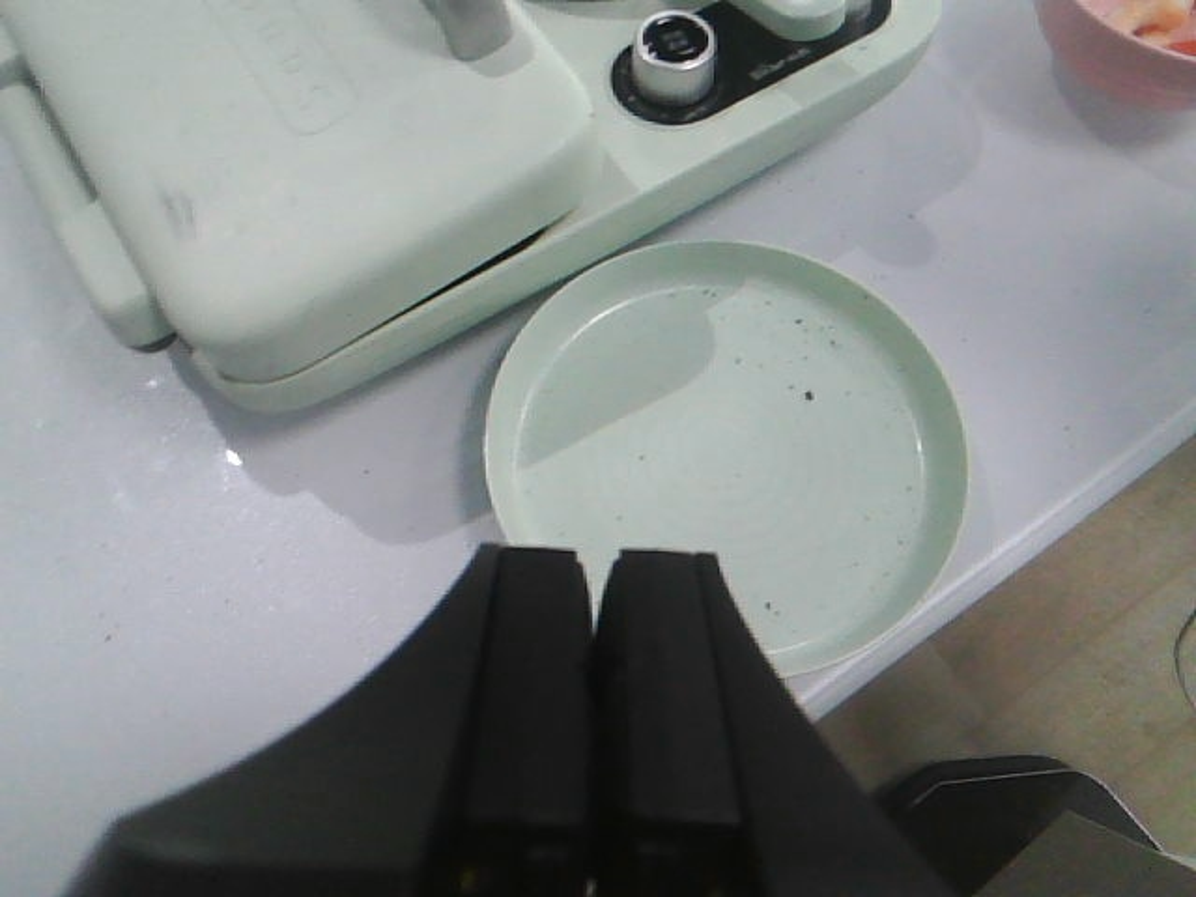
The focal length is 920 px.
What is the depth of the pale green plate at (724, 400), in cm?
35.5
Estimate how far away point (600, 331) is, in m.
0.40
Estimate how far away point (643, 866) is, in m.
0.07
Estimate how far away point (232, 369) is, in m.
0.31
